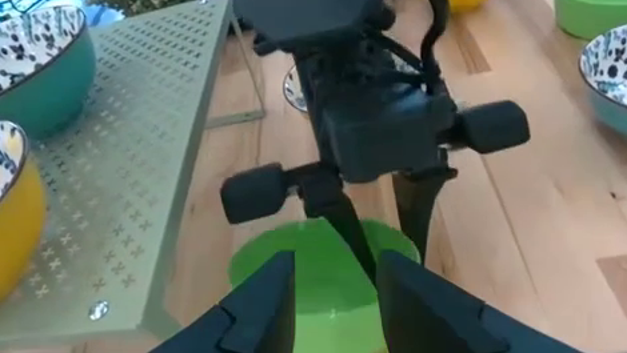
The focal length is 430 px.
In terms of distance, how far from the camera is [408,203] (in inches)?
10.80

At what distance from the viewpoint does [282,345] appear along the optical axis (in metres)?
0.080

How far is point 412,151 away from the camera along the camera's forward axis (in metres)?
0.205

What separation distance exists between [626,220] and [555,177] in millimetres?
56

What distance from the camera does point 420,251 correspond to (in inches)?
11.11

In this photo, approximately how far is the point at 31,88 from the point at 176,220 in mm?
121

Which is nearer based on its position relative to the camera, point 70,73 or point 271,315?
point 271,315

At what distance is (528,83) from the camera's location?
420 mm

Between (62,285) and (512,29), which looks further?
(512,29)

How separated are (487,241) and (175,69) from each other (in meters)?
0.260

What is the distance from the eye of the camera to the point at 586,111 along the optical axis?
14.97 inches

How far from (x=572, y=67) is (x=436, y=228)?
0.227 m

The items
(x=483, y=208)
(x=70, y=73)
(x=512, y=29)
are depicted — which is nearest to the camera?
(x=70, y=73)

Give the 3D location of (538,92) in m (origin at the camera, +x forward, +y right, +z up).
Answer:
(0.409, 0.207, 0.077)

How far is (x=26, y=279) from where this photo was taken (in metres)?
0.207

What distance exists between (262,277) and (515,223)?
28.4 cm

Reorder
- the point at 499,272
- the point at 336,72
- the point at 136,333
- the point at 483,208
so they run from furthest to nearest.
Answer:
1. the point at 483,208
2. the point at 499,272
3. the point at 336,72
4. the point at 136,333

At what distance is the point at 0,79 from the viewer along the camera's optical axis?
1.034ft

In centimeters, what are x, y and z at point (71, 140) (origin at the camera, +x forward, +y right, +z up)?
(28.6, -16.3, 2.4)

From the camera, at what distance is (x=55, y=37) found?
32.0 cm

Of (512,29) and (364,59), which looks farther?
(512,29)

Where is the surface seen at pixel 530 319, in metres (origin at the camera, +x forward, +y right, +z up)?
(0.272, 0.137, -0.090)

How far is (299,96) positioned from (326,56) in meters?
0.244
